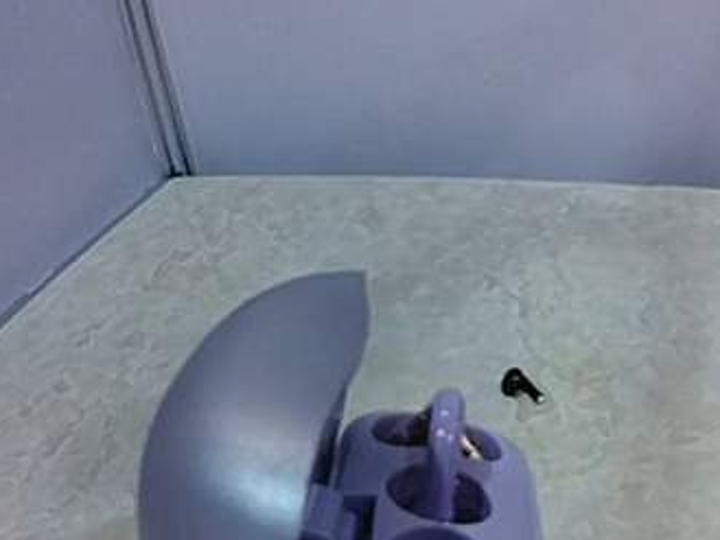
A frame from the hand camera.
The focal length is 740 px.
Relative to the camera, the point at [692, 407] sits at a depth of 433 mm.
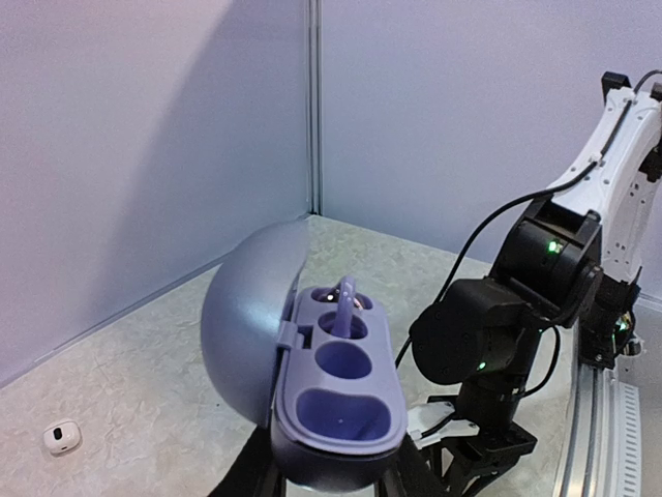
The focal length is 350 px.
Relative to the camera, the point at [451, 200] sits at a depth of 808 mm.
